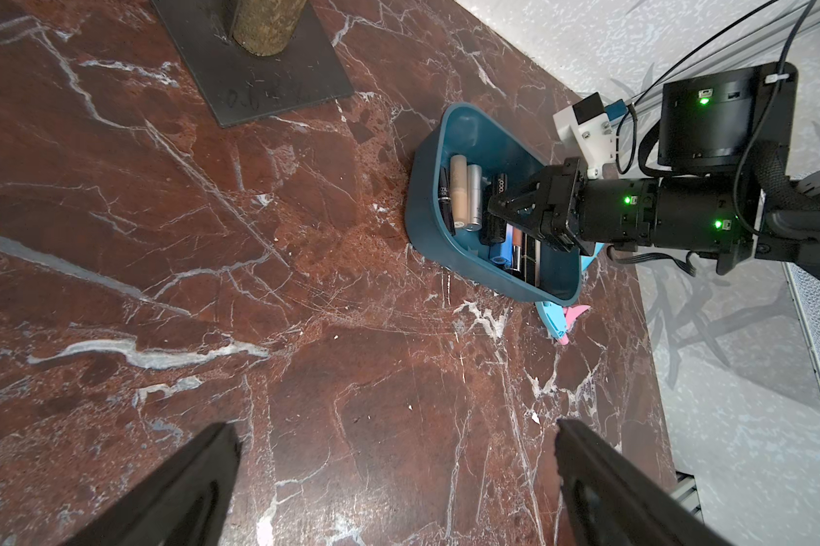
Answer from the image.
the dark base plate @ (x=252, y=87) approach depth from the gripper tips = 248mm
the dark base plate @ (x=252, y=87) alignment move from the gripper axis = left by 122mm, up by 80mm
